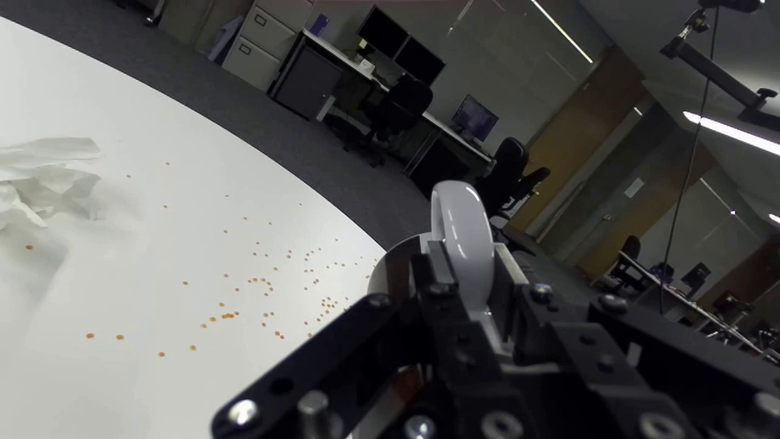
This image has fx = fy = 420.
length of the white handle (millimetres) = 53
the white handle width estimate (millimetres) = 18
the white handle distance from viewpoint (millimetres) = 155
